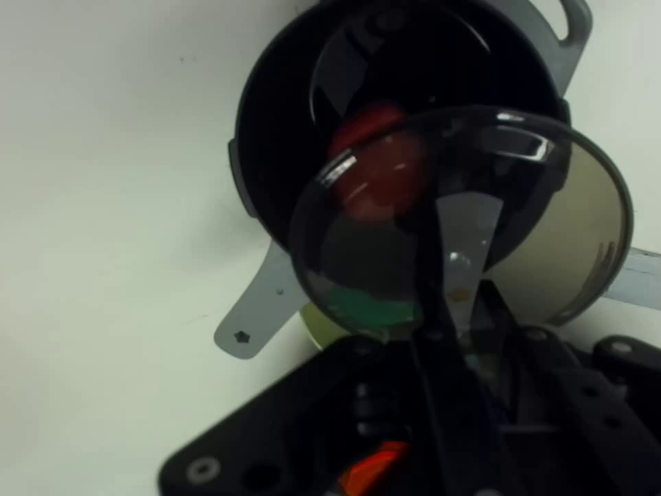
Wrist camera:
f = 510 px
the depth at the point at (431,395)? [inches] Format: JSON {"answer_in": 3.8}
Distance from the point at (257,100) to the point at (229,395)? [inches] Format: JSON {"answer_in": 10.2}
The point at (189,404) vs the point at (257,100), which is nearer the lens? Format: JSON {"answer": "point at (257,100)"}
Is the point at (229,395) further back in the scene than the point at (221,472)? Format: JSON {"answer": true}
Report the point-to-point distance between the point at (445,346) and the point at (221,472). [inches] Format: JSON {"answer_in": 2.3}
depth from camera for the point at (440,453)
[inches] Format: JSON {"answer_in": 3.1}
How much is the distance from the point at (189,404) to the point at (440,453)? [inches] Format: JSON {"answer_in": 13.3}
